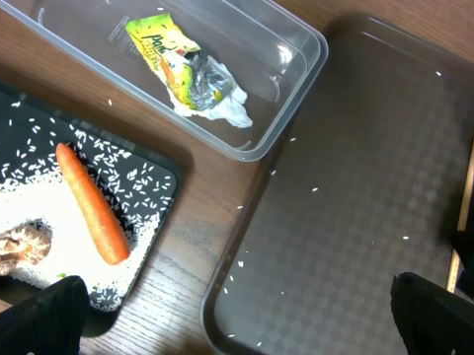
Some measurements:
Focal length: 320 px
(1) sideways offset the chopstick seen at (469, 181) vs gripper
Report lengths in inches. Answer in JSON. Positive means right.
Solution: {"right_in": 10.5}
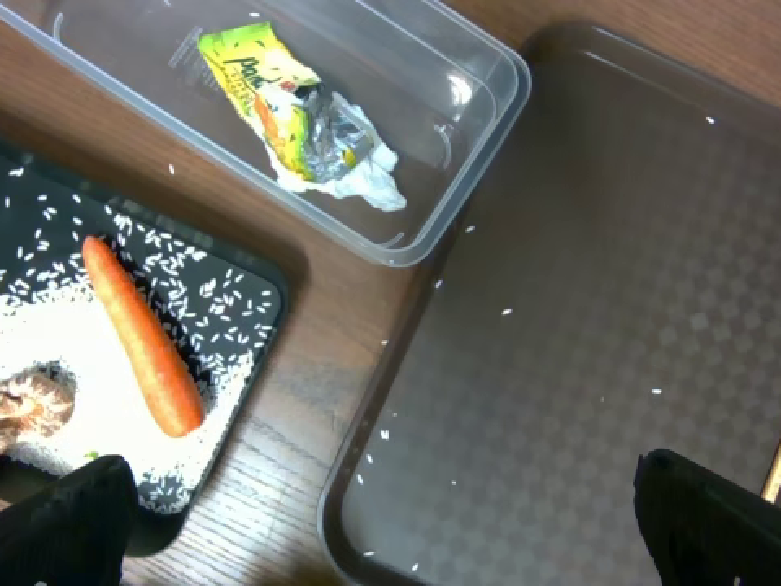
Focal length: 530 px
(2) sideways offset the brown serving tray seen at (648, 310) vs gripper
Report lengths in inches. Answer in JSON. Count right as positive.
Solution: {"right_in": 7.1}
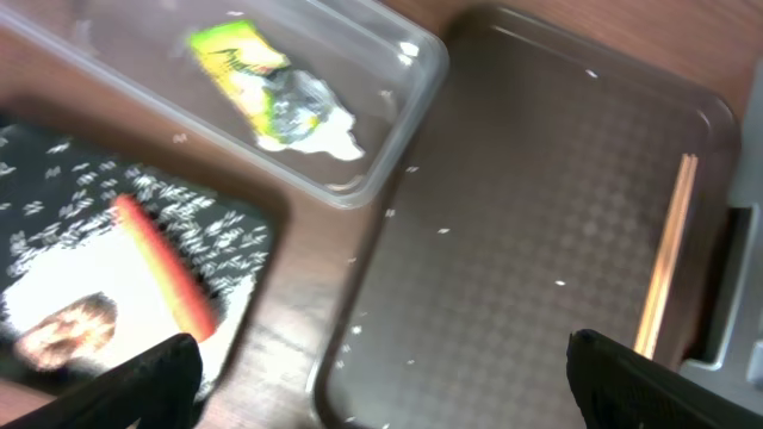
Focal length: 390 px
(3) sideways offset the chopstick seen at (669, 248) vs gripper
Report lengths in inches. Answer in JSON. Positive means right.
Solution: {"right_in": 10.4}
